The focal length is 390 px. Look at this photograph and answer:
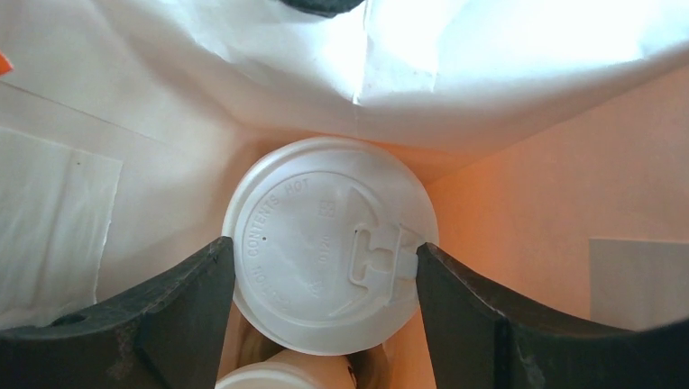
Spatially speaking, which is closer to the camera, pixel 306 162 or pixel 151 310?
pixel 151 310

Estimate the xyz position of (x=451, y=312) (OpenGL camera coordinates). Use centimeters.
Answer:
(2.9, -3.2, -10.5)

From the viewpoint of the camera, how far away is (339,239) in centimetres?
14.8

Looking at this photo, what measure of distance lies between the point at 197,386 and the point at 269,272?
0.05 m

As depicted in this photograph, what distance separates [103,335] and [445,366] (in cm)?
8.7

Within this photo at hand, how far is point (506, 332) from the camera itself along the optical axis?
0.240ft

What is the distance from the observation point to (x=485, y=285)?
0.10 metres

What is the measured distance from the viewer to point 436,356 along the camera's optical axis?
0.12 meters

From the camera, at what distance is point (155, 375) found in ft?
0.26

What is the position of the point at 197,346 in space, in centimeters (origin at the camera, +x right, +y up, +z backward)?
(-4.0, -4.1, -10.3)

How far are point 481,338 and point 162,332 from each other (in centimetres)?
6.9

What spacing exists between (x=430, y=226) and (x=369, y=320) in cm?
4.2

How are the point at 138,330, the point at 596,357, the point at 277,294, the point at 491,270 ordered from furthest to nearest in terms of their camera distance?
the point at 491,270
the point at 277,294
the point at 138,330
the point at 596,357

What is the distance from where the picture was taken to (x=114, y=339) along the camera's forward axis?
6.4 cm

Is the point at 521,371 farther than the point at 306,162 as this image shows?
No

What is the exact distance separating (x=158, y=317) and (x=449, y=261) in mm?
82

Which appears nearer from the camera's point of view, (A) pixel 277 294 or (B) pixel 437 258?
(B) pixel 437 258

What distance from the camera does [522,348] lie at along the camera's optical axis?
67mm

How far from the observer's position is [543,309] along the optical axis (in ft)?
0.28

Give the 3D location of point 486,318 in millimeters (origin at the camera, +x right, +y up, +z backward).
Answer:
(30, -26, -82)

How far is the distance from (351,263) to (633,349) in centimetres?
10.7

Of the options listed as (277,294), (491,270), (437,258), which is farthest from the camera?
(491,270)

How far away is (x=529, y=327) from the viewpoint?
69 mm
